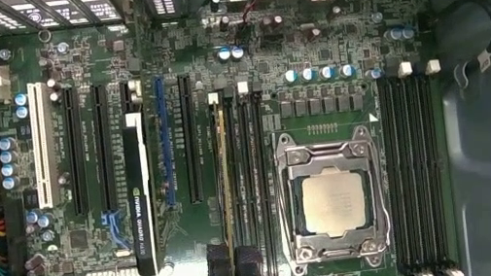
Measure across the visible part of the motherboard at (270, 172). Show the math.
True size ~ 30.8 cm
Edges: (19, 208), (445, 148)
Size in the image = sqrt((445 - 19)**2 + (208 - 148)**2) = 430 px
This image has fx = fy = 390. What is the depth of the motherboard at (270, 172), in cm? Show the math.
Distance = focal length * true size / size in the image = 390 * 30.8 / 430 = 27.9 cm
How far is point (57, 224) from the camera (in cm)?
27.2
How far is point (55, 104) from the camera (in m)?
0.272
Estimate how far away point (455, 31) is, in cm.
26.0
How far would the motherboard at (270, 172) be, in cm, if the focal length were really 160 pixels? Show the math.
Distance = focal length * true size / size in the image = 160 * 30.8 / 430 = 11.5 cm
